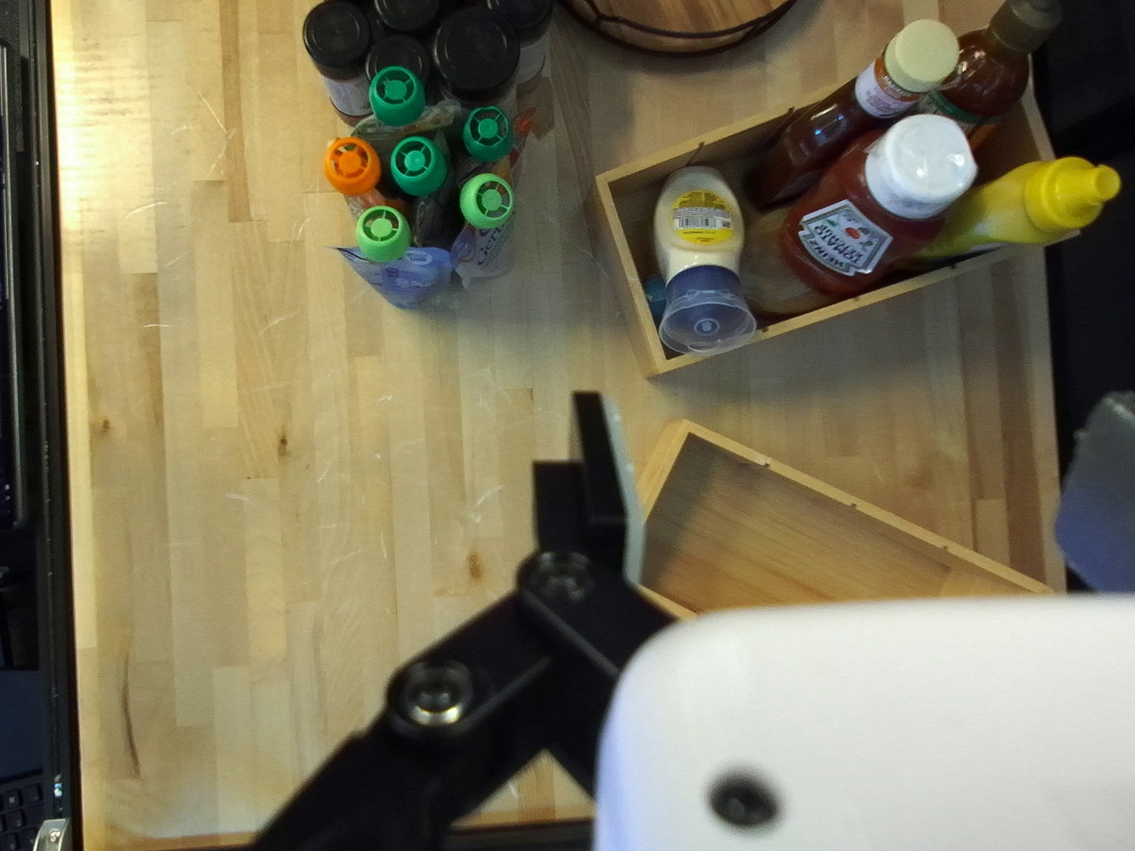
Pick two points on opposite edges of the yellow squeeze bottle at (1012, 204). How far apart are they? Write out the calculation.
True span ~ 4.1 cm
Endpoints: (1008, 173), (1019, 243)
Span in the image = sqrt((1019 - 1008)**2 + (243 - 173)**2) = 71 px
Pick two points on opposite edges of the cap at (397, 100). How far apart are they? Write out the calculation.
True span ~ 3.7 cm
Endpoints: (397, 65), (397, 126)
Span in the image = 126 - 65 = 61 px
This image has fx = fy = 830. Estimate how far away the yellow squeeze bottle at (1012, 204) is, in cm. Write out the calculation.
Depth = focal length * true span / span in the image = 830 * 4.1 / 71 = 47.9 cm
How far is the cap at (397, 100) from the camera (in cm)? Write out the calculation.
Depth = focal length * true span / span in the image = 830 * 3.7 / 61 = 50.3 cm
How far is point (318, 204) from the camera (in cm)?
63.6
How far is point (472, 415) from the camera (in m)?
0.637
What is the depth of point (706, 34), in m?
0.608
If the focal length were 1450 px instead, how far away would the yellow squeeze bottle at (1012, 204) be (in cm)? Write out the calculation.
Depth = focal length * true span / span in the image = 1450 * 4.1 / 71 = 83.7 cm
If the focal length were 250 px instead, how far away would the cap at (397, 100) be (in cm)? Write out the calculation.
Depth = focal length * true span / span in the image = 250 * 3.7 / 61 = 15.2 cm
